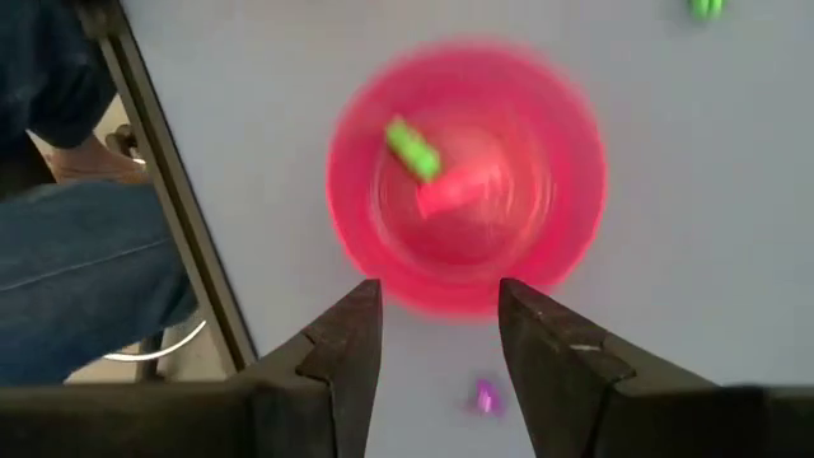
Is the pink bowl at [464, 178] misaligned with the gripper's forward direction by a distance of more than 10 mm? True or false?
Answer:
true
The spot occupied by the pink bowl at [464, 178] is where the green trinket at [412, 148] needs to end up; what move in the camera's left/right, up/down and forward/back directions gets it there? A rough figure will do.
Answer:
right by 27 mm; down by 13 mm; forward by 13 mm
